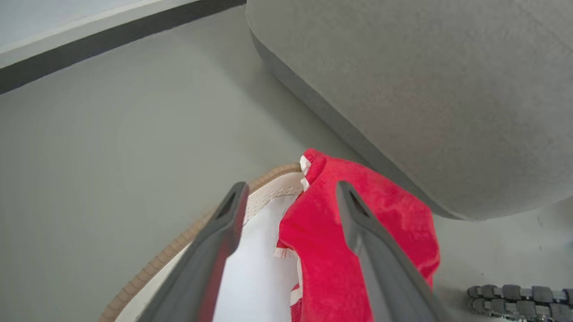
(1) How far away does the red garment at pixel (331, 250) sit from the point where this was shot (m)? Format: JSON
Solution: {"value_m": 0.232}
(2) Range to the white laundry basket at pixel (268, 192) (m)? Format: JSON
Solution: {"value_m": 0.290}
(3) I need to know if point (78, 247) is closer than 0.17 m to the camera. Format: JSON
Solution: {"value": false}
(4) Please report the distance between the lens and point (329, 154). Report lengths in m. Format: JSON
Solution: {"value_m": 0.455}
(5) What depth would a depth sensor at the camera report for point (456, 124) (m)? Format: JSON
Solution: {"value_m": 0.252}
